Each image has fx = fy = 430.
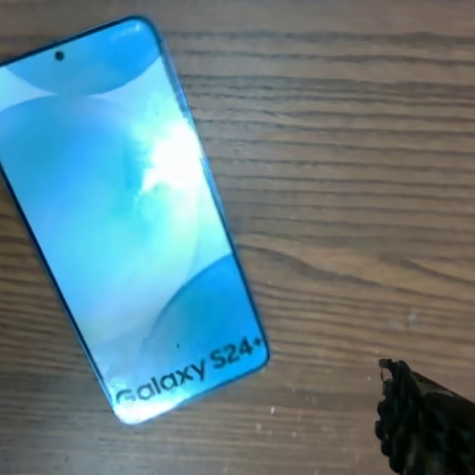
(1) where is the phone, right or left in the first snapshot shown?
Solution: left
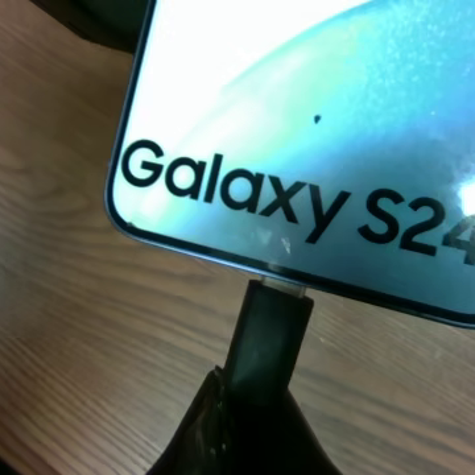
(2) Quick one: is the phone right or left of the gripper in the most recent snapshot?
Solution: right
